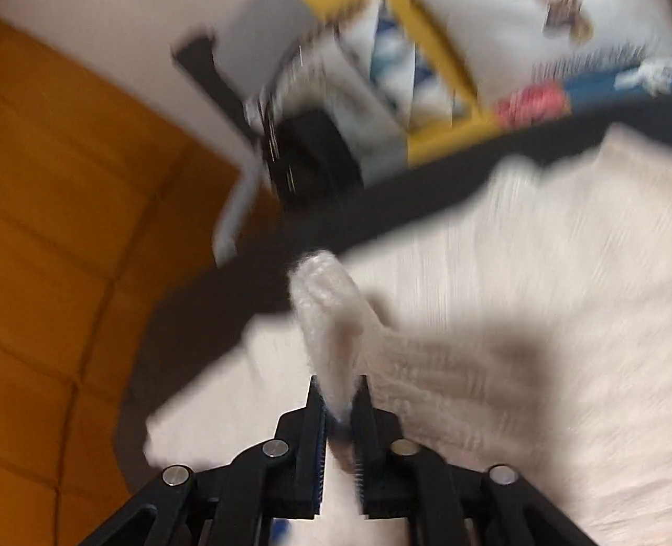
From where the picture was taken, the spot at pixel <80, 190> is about 0.856 meters away.
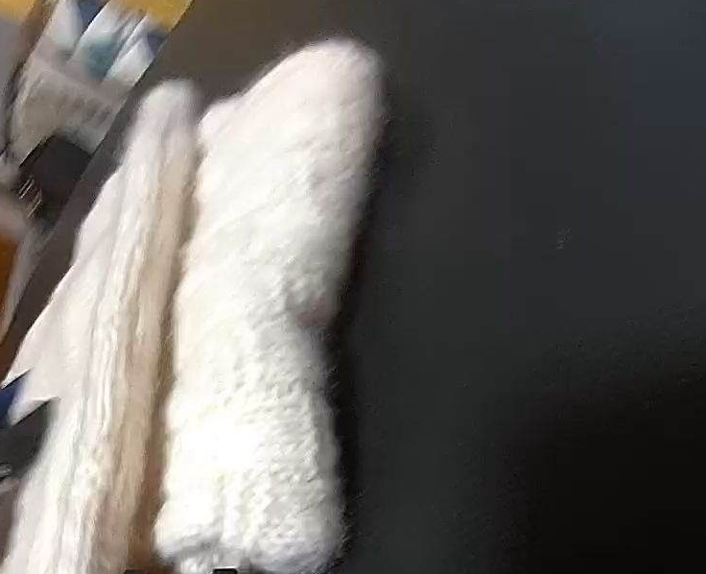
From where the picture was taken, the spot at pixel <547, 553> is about 0.089 meters away.
